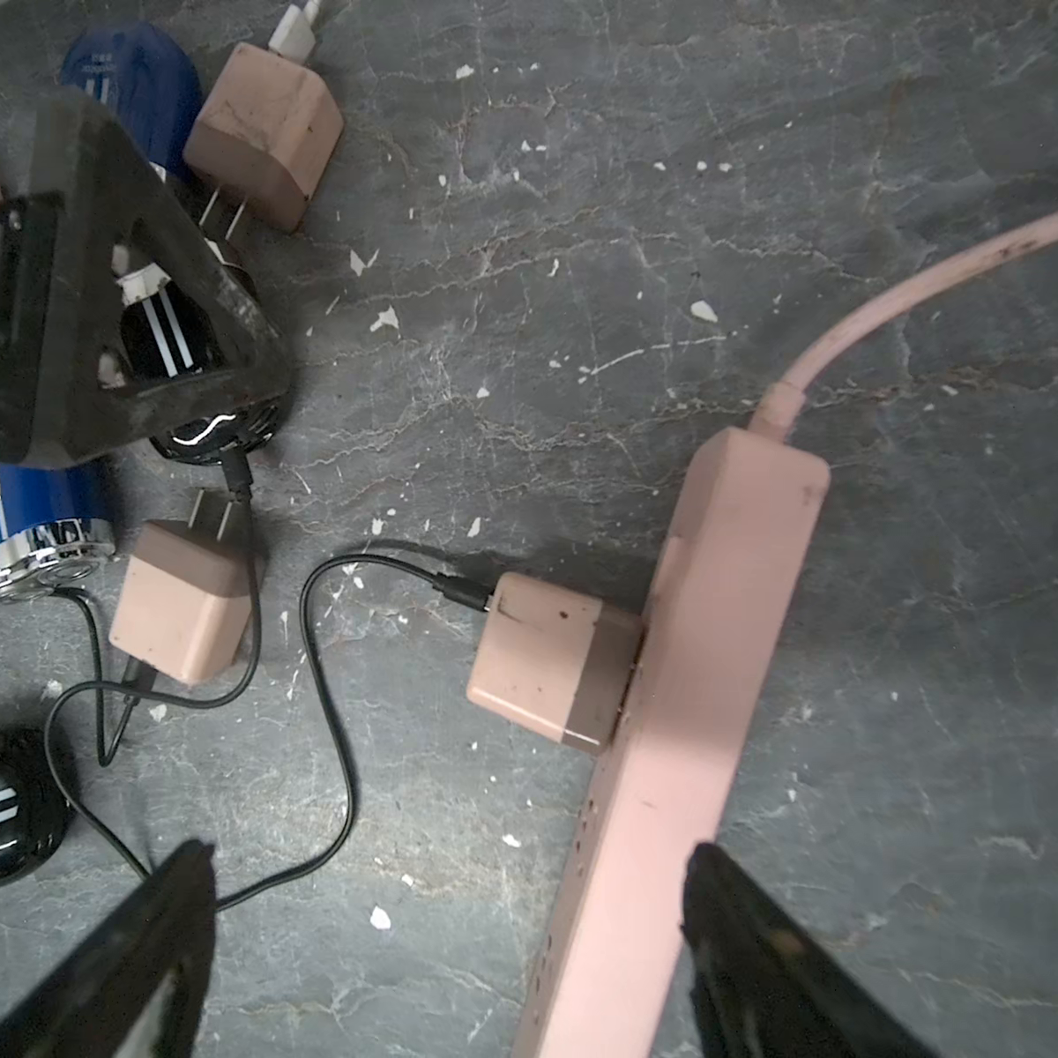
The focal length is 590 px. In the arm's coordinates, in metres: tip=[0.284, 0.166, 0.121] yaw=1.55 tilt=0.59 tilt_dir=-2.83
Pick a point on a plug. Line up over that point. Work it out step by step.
Plug: at (561, 644)
Spot straight below the gripper: (522, 736)
Gap right in the image ~ 0.012 m
Gap up in the image ~ 0.026 m
Image right, in the arm's axes = (cos(yaw), sin(yaw)) = (cos(1.55), sin(1.55)) = (0.021, 1.000)
Image up, in the arm's axes = (-sin(yaw), cos(yaw)) = (-1.000, 0.021)
Move = gap right * image right + gap up * image up = 0.012 * (0.021, 1.000) + 0.026 * (-1.000, 0.021) = (-0.026, 0.013) m
Target = tip + move = (0.284, 0.166) + (-0.026, 0.013) = (0.258, 0.179) m
Length of the move = sqrt((-0.026)**2 + 0.013**2) = 0.029 m
Lined up already (within 0.02 m)? 0.029 >= 0.02, so no
